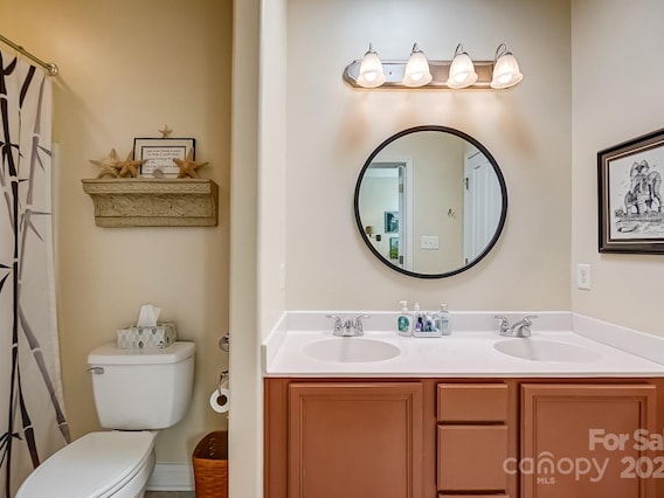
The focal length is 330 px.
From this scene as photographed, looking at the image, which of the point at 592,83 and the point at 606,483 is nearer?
the point at 606,483

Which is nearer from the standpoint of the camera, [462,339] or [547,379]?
[547,379]

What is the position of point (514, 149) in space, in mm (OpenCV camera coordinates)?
(978, -534, 1778)

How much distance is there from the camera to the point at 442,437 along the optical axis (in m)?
1.22

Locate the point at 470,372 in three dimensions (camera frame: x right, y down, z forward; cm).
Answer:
(52, 46, 125)

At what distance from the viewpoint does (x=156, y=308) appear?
1.71 metres

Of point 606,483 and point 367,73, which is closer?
point 606,483

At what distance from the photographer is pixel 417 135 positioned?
5.86ft

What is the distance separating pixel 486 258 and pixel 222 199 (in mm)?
1434

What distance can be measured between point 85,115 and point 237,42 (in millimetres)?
1081

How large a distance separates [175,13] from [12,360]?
1.82 metres

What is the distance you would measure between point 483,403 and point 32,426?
6.45 feet

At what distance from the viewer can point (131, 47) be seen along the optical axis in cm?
175

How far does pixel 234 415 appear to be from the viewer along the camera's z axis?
3.86ft

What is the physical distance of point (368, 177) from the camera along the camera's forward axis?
179 centimetres

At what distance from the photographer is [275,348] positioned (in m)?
1.41

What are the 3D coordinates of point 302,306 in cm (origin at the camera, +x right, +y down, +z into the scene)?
(-16, 31, 179)

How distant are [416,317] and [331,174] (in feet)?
2.85

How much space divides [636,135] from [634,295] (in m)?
0.67

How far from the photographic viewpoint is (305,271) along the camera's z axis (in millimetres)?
1791

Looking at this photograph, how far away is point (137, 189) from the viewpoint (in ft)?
5.29
